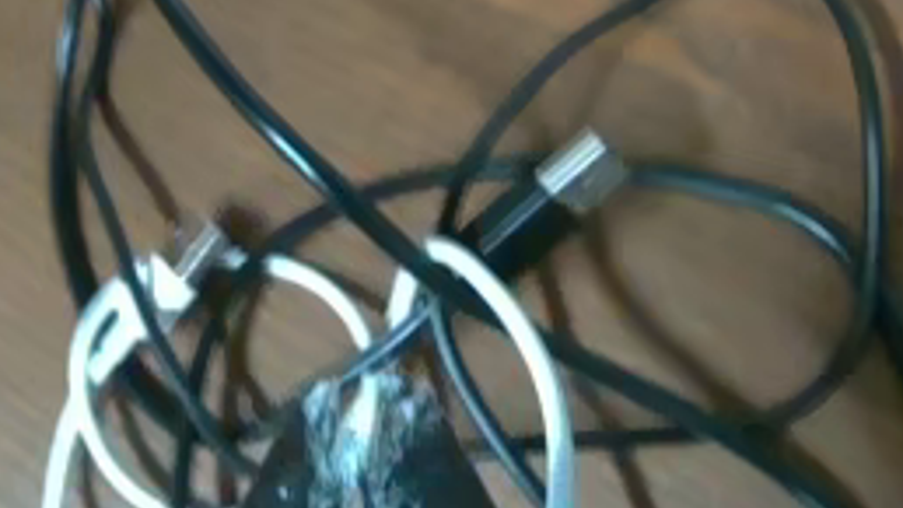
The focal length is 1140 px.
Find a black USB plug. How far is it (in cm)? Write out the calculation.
Location: (540, 208)
Opposite edges: (483, 261), (608, 149)
Span in pixels = √((608 − 483)² + (261 − 149)²) = 168 px
Actual span ≈ 3.2 cm
Depth = focal length × actual span / span in pixels = 1140 × 3.2 / 168 = 21.7 cm
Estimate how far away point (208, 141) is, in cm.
24.7
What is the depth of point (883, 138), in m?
0.205
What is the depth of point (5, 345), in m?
0.244
